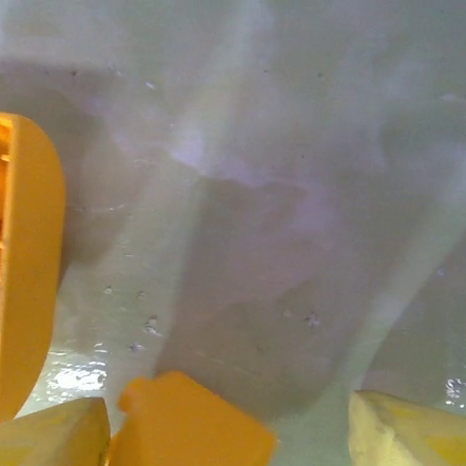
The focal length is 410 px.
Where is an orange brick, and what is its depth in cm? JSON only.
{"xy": [186, 448], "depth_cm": 7.6}
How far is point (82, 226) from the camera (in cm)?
9.8
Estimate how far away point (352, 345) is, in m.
0.091
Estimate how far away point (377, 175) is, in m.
0.085
